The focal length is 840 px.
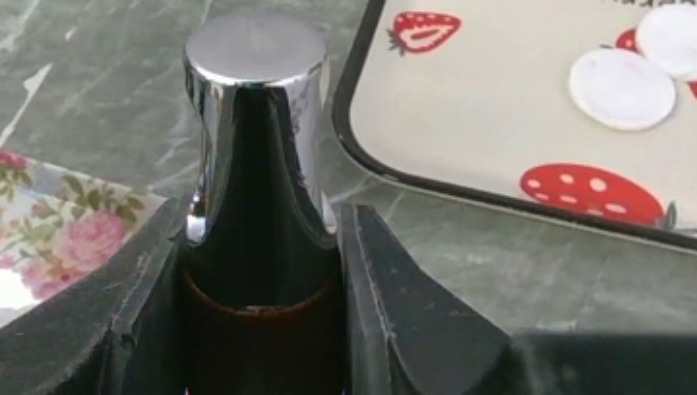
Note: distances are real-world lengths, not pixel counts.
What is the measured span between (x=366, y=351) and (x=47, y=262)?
1.135 feet

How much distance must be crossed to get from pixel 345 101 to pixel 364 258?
0.322 meters

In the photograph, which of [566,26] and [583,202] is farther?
[566,26]

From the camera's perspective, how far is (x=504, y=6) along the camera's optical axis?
0.477m

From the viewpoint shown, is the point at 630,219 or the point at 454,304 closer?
the point at 454,304

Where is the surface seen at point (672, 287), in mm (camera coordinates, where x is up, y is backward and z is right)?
(-40, -391, 146)

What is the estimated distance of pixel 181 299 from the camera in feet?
0.394

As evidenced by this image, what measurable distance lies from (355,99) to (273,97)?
0.345m

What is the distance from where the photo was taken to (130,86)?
461 millimetres

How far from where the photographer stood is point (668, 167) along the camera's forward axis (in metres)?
0.419

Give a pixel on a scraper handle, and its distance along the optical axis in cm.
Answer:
(256,113), 9.6 cm

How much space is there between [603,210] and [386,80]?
0.129m

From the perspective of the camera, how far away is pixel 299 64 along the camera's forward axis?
0.097 meters

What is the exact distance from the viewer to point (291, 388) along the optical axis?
12.5 cm

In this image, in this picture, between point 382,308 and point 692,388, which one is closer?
point 692,388

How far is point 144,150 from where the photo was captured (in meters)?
0.439

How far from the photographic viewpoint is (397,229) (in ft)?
1.347

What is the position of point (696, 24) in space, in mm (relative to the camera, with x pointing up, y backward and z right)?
(96, -463, 191)
